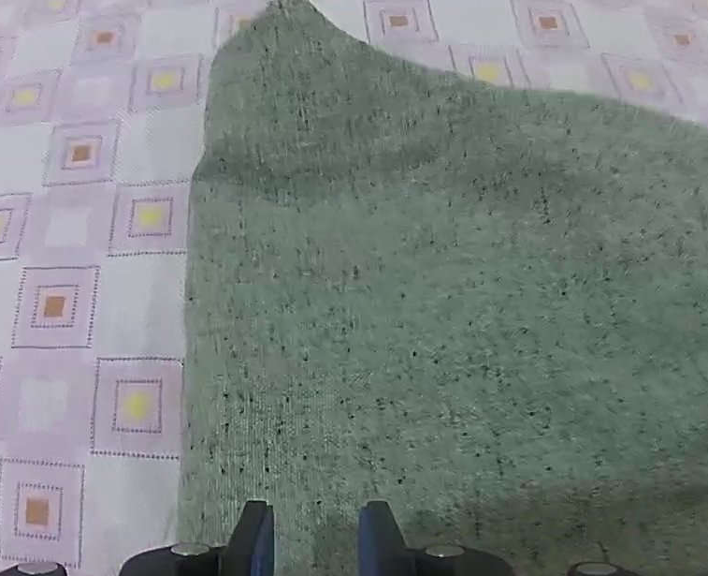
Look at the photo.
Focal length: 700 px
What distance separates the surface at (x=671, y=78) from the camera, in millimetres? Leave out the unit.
326

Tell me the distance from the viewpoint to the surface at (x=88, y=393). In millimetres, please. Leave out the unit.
249

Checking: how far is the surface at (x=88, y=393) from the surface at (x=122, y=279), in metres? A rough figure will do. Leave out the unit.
0.05

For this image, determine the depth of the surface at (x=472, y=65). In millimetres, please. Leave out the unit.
329

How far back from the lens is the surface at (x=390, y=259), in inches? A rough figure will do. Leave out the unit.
9

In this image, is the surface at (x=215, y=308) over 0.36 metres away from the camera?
No

